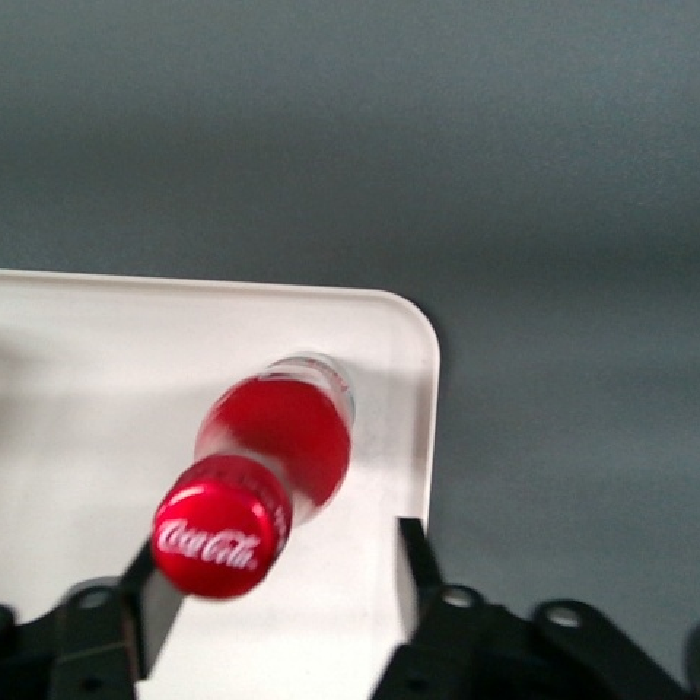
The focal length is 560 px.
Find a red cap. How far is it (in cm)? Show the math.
Position in the image: (222, 518)
Opposite edges: (181, 590), (260, 463)
Size in pixels = √((260 - 181)² + (590 - 463)²) = 150 px
Physical size ≈ 2.9 cm
Depth = focal length × physical size / size in pixels = 560 × 2.9 / 150 = 10.8 cm
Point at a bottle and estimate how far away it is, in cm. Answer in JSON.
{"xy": [274, 438], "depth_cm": 15.1}
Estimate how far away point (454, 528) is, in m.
0.29
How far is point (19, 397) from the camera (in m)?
0.30
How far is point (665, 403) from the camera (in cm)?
28.6
